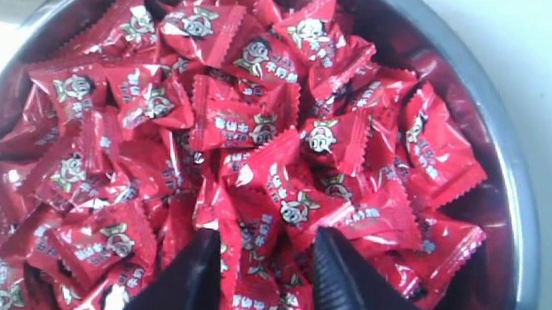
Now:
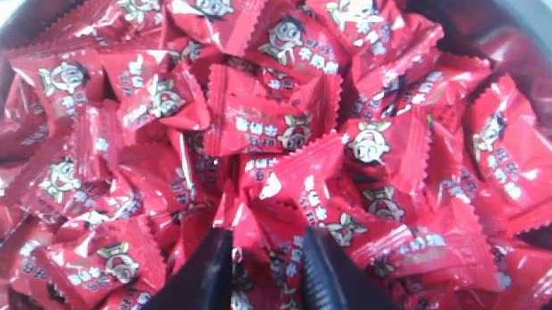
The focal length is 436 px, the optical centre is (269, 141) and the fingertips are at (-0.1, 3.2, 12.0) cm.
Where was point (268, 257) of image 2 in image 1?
[239, 229]
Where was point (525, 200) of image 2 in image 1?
[441, 179]
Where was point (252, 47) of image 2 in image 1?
[228, 61]
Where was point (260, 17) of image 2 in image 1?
[234, 37]
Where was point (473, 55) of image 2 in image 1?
[403, 68]
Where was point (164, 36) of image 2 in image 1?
[158, 53]
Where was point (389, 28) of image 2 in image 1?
[334, 46]
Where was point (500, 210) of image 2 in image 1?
[426, 190]
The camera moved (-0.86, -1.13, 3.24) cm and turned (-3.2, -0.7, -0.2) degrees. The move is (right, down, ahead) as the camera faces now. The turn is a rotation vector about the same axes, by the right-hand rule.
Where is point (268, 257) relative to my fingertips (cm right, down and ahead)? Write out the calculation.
In image 1: (239, 229)
Lens distortion: small
Without the rotation = (239, 229) rotated by (3.2, 0.7, 0.2) degrees = (244, 204)
Shift in y = 204 − 257 = -53 px
Pixels from centre = 204 − 141 = 63 px
Depth = (focal length × move down − pixels from centre × move ahead) ÷ shift = (436 × (-1.13) − 63 × 3.24) ÷ (-53) = (-492.68 − 204.12) ÷ (-53) = -696.8 ÷ (-53) = 13.1 cm
Right of the camera = (x − centre x) × depth ÷ focal length = (268 − 269) × 13.1 ÷ 436 = 0.0 cm
Down from the camera = (y − centre y) × depth ÷ focal length = (257 − 141) × 13.1 ÷ 436 = 3.5 cm
Offset = (right, down, depth) − fingertips = (0.0, 3.5, 13.1) − (-0.1, 3.2, 12.0) = (0.1, 0.3, 1.1) cm
Would closing now pinch that exact spot? maybe
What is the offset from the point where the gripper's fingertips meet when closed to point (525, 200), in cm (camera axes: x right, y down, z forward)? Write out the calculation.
In image 1: (441, 179)
Lens distortion: small
Without the rotation = (441, 179) rotated by (3.2, 0.7, 0.2) degrees = (447, 155)
Shift in x = 447 − 525 = -78 px
Pixels from centre = 447 − 269 = 178 px
Depth = (focal length × move right − pixels from centre × move ahead) ÷ shift = (436 × (-0.86) − 178 × 3.24) ÷ (-78) = (-374.96 − 576.72) ÷ (-78) = -951.68 ÷ (-78) = 12.2 cm
Right of the camera = (x − centre x) × depth ÷ focal length = (525 − 269) × 12.2 ÷ 436 = 7.2 cm
Down from the camera = (y − centre y) × depth ÷ focal length = (200 − 141) × 12.2 ÷ 436 = 1.7 cm
Offset = (right, down, depth) − fingertips = (7.2, 1.7, 12.2) − (-0.1, 3.2, 12.0) = (7.3, -1.5, 0.2) cm
Would closing now pinch that exact spot? no
